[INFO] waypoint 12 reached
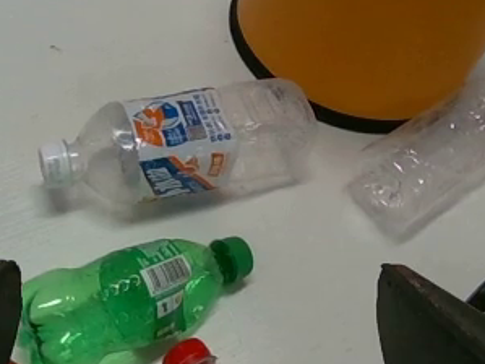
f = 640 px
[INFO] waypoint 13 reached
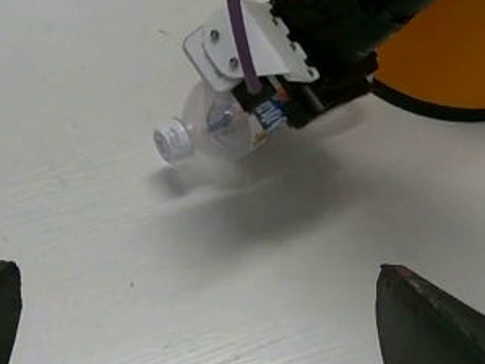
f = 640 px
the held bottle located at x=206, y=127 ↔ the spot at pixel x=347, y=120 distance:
6.2 inches
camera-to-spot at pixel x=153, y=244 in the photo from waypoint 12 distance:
15.3 inches
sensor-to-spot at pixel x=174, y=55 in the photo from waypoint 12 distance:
22.0 inches
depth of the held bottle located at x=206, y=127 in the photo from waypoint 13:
18.4 inches
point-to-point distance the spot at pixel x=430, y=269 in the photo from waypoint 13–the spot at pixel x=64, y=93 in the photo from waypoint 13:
13.3 inches
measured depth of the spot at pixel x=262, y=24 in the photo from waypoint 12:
21.1 inches
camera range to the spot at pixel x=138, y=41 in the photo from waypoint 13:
23.7 inches
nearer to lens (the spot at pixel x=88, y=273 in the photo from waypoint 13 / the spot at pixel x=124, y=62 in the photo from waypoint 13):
the spot at pixel x=88, y=273 in the photo from waypoint 13
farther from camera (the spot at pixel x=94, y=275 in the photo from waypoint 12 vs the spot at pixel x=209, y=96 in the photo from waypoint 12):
the spot at pixel x=209, y=96 in the photo from waypoint 12
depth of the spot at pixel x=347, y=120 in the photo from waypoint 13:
22.5 inches
